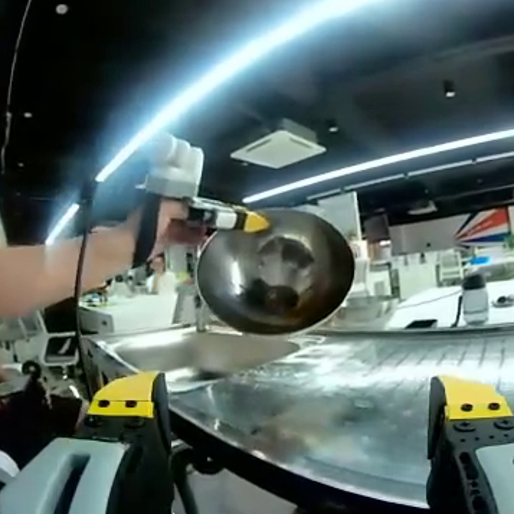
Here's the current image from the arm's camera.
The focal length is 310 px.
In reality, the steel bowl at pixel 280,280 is 21.2 centimetres wide.
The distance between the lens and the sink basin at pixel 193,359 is 75.6 centimetres.
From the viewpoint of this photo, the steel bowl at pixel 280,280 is 42.3 centimetres away.
